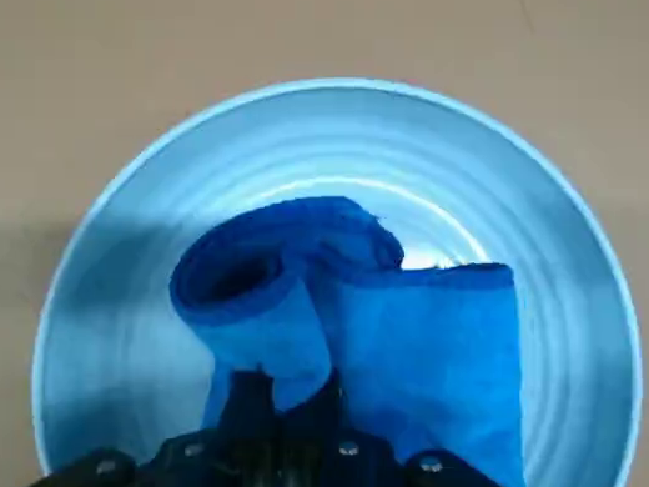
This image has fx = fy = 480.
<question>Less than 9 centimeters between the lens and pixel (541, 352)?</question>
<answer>No</answer>
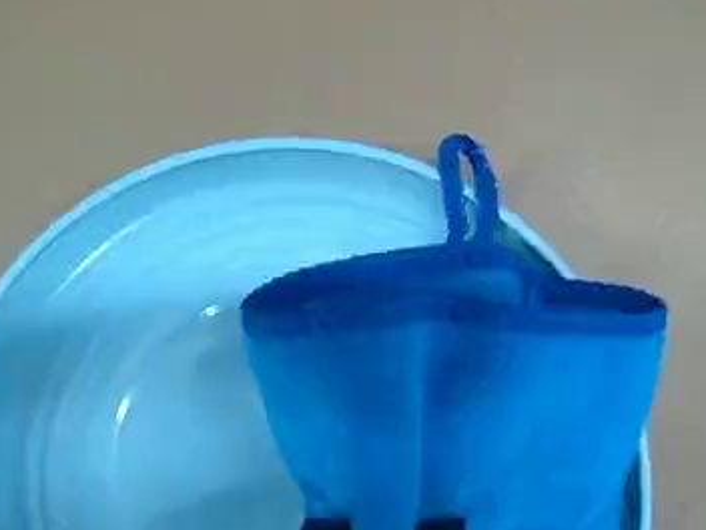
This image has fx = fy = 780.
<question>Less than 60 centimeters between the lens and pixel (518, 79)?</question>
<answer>Yes</answer>
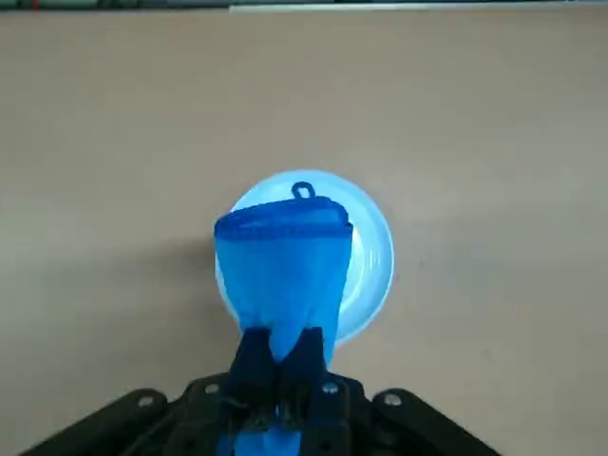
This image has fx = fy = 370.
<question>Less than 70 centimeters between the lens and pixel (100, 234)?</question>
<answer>Yes</answer>
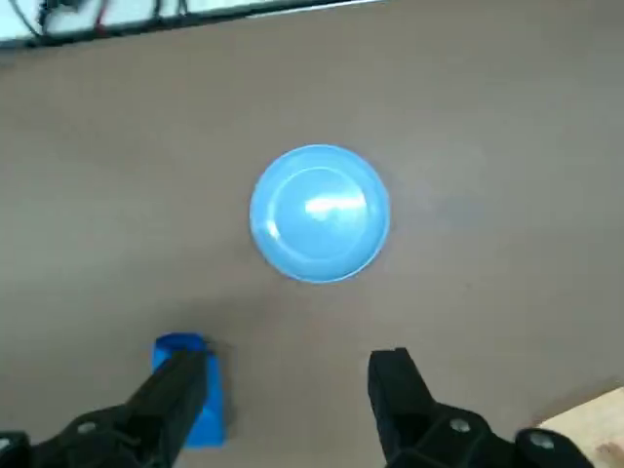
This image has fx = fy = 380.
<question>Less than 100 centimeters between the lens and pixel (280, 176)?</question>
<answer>Yes</answer>
